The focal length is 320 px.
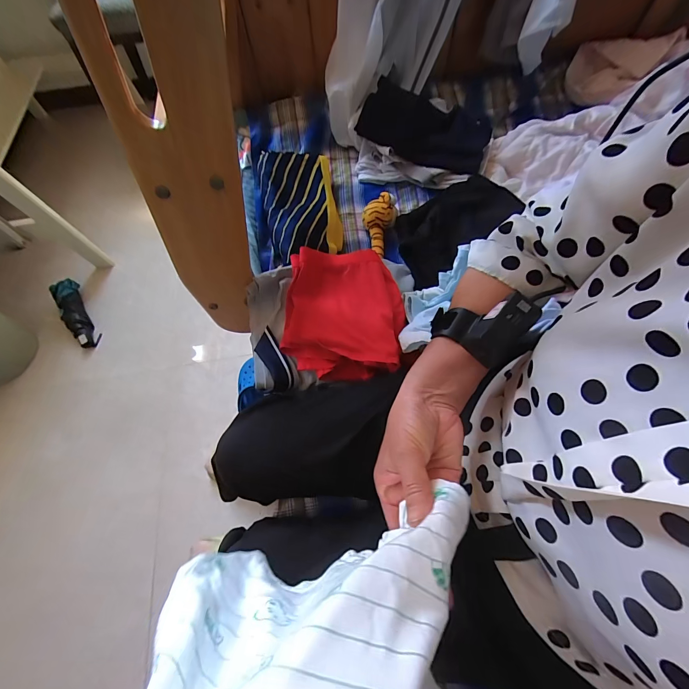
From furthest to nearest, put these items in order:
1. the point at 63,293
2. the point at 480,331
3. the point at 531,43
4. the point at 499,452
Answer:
the point at 63,293 → the point at 531,43 → the point at 499,452 → the point at 480,331

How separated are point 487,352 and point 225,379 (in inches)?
33.52

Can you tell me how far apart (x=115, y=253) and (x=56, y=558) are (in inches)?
37.41

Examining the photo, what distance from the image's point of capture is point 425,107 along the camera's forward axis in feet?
2.268

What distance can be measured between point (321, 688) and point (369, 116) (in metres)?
0.758

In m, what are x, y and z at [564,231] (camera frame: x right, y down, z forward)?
(0.178, -0.091, 0.261)

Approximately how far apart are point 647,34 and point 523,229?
86.1cm

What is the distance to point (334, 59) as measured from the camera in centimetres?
75.1

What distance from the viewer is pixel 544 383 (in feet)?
0.769

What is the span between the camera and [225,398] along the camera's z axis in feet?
3.041

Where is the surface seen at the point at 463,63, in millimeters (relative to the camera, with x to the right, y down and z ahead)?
(283, -664, 764)

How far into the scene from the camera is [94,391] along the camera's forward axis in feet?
3.115

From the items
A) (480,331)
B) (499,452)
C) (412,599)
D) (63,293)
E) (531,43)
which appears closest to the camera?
(412,599)

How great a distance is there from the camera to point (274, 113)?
767mm

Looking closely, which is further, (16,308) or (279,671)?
(16,308)

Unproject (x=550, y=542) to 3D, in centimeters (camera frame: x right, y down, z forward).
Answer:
(14.4, 13.8, 22.6)

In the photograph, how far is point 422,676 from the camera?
0.135m

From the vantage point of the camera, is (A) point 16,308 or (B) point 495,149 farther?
(A) point 16,308

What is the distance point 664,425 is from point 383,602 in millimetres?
166

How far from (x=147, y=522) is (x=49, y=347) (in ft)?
2.105

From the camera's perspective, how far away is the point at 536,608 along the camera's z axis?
26.9 centimetres

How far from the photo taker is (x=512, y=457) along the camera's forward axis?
261 mm

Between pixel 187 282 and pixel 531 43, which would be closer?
pixel 187 282
